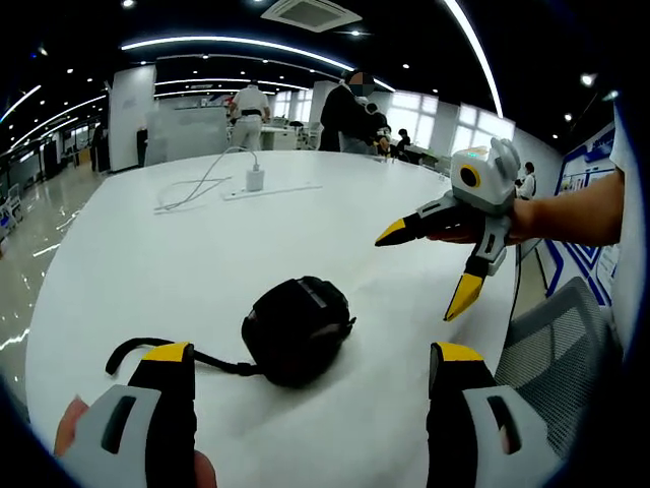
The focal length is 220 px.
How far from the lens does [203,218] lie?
1.227 feet

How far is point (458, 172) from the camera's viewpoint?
185 millimetres

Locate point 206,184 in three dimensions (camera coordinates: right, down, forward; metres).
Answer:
(-0.317, -0.177, 0.529)

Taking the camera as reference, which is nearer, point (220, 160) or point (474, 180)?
point (474, 180)

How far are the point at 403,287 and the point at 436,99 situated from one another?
632.6 centimetres

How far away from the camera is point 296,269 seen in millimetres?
295

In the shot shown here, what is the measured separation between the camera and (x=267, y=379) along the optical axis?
0.159m

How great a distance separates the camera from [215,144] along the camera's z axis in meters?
0.924

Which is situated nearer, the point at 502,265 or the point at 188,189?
the point at 502,265

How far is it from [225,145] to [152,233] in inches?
33.46

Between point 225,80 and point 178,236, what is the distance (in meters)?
6.447

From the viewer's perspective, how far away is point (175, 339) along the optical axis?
16.8 cm

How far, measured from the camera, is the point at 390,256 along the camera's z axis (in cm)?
35.9

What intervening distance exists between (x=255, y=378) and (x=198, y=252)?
21.0 centimetres

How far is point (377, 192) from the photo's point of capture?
671mm

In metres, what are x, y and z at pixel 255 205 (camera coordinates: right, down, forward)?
(-0.139, -0.091, 0.450)

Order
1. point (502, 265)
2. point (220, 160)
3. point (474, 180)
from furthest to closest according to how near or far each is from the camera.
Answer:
point (220, 160) > point (502, 265) > point (474, 180)
